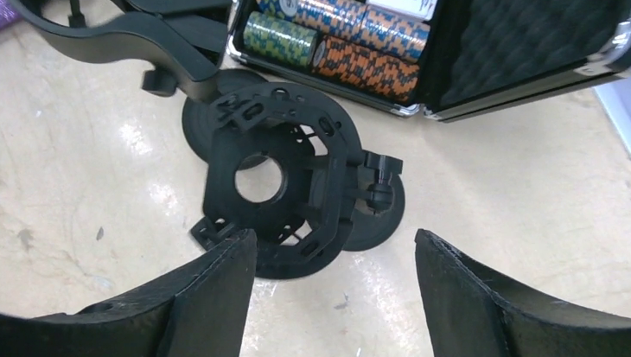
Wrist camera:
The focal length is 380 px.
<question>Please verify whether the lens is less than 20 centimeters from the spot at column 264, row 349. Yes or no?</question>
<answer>No.</answer>
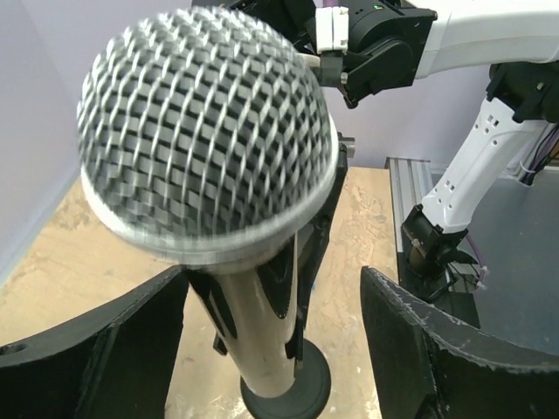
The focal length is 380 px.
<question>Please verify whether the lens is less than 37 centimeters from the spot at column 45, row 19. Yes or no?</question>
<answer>No.</answer>
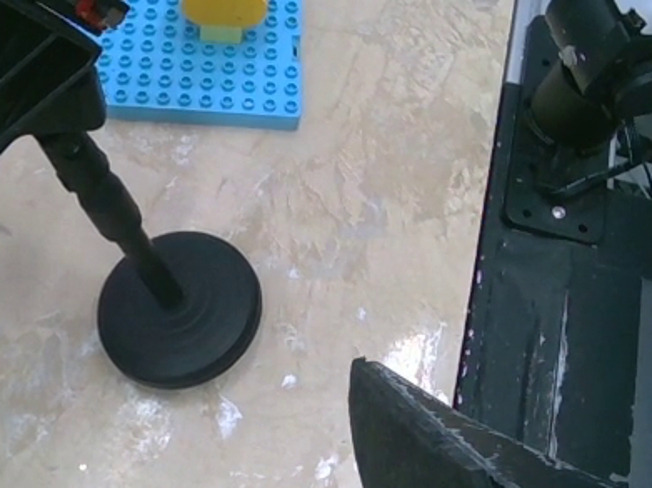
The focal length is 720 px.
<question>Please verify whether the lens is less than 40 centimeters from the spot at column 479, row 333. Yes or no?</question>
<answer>No.</answer>
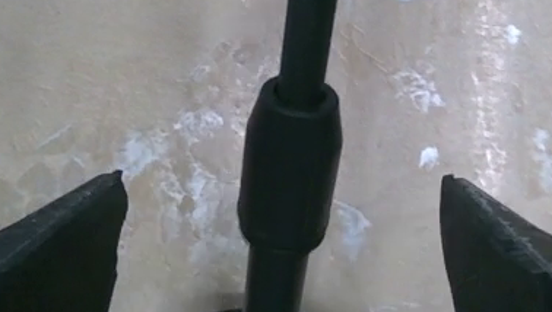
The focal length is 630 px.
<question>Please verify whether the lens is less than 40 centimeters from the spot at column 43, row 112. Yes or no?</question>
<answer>Yes.</answer>
